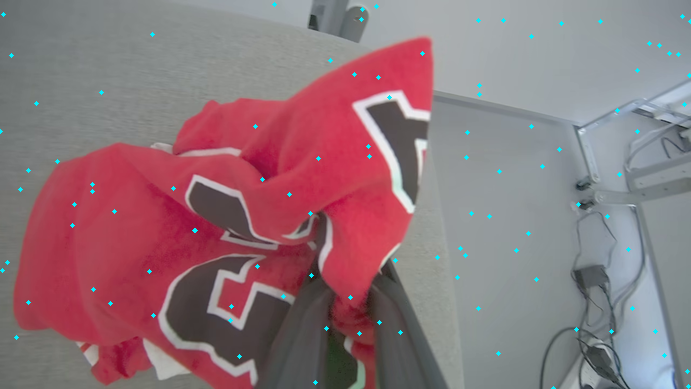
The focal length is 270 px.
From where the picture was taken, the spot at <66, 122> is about 0.20 metres away.
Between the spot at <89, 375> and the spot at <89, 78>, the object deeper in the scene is the spot at <89, 78>.
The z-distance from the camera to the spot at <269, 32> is 0.30 metres.
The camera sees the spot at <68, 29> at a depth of 0.23 metres.
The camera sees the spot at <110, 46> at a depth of 0.24 metres.
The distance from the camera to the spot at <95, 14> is 0.25 metres.
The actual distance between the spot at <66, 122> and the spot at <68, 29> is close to 0.11 metres.
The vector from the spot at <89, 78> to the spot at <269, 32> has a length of 0.18 metres.
